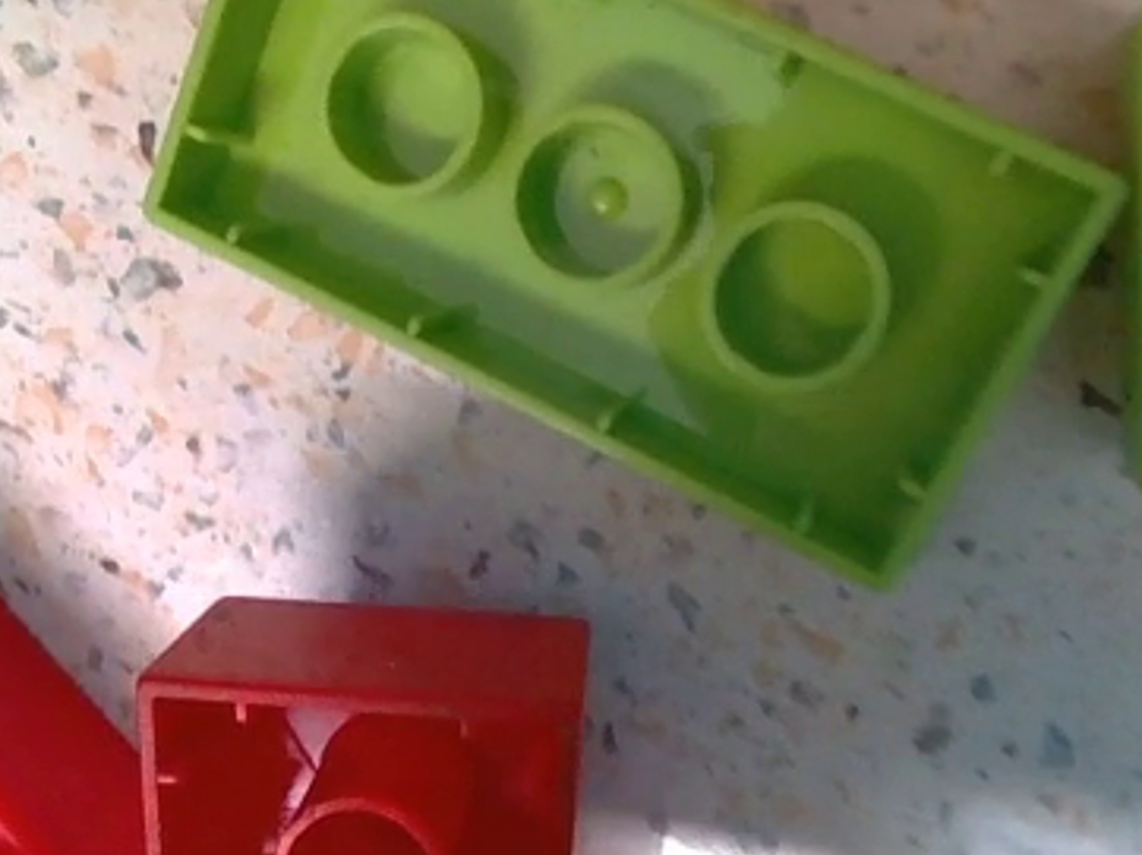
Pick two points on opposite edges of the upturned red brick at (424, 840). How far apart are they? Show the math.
Physical size ≈ 3.2 cm
Edges: (153, 840), (572, 840)
Size in the image = 572 - 153 = 419 px
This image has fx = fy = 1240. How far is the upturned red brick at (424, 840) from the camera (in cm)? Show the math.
Depth = focal length × physical size / size in the image = 1240 × 3.2 / 419 = 9.5 cm
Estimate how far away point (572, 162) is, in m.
0.092
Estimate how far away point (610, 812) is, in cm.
11.4
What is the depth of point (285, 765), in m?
0.107
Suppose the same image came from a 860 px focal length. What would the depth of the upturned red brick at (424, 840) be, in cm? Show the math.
Depth = focal length × physical size / size in the image = 860 × 3.2 / 419 = 6.6 cm
